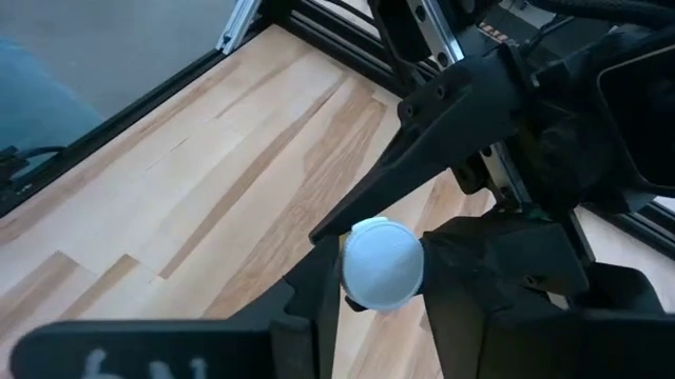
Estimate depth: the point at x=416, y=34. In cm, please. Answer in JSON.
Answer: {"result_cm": 15.8}
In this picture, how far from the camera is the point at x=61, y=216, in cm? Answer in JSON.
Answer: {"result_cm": 29.7}
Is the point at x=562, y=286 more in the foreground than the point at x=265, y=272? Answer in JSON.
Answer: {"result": true}
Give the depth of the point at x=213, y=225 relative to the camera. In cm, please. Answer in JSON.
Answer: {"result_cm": 33.1}
